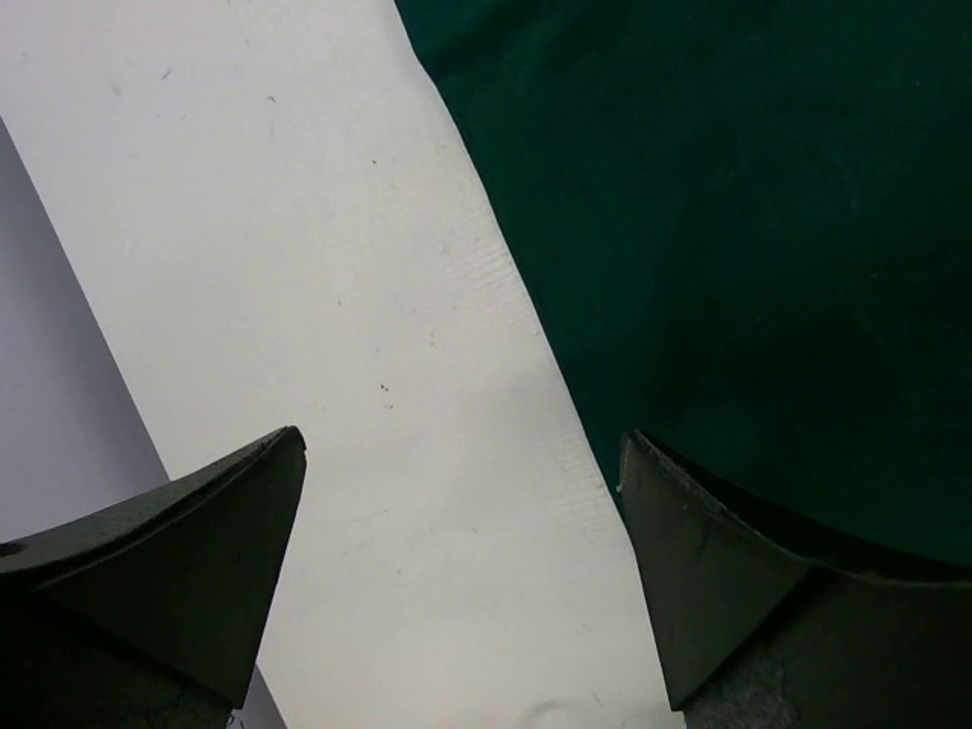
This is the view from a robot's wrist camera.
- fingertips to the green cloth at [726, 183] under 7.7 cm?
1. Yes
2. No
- 2.
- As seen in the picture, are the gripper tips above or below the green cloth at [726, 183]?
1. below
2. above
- 1.
